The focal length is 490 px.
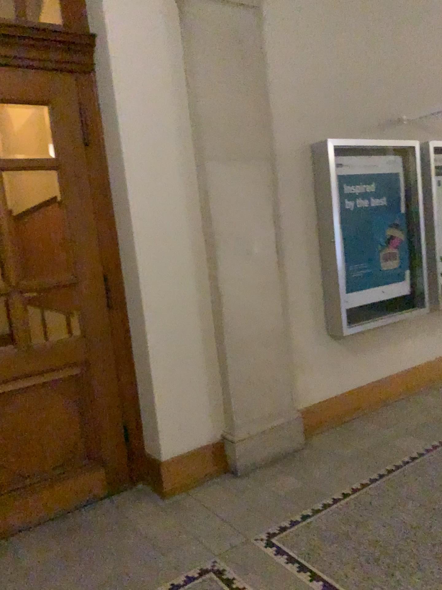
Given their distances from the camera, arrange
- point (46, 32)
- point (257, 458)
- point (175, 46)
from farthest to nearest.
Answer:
point (257, 458) → point (175, 46) → point (46, 32)

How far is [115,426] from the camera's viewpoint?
125 inches

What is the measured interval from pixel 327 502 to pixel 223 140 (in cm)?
227

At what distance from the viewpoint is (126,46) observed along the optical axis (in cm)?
288

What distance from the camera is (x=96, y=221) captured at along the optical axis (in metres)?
3.07

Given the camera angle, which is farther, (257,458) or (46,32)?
(257,458)

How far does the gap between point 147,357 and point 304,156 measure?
1903 millimetres

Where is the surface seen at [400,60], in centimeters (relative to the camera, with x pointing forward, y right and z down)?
(428, 158, -200)

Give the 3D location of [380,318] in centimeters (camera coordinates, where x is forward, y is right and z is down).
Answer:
(412, 135, 25)

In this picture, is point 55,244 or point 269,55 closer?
point 55,244

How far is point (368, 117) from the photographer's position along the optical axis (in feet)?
13.3

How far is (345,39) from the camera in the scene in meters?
3.90

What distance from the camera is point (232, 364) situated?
128 inches

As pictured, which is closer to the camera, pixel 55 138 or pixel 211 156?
pixel 55 138

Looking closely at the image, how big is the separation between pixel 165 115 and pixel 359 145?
170 centimetres

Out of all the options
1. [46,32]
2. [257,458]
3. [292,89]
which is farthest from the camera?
[292,89]

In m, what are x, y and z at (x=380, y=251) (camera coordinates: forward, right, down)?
(4.11, 1.34, -0.31)

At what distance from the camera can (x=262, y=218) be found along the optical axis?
336cm

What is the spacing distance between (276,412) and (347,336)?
0.96m

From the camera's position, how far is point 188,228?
10.4 feet

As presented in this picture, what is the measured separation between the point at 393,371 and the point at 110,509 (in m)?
2.68

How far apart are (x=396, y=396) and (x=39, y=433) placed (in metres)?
2.96

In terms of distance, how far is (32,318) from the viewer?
2.87 m
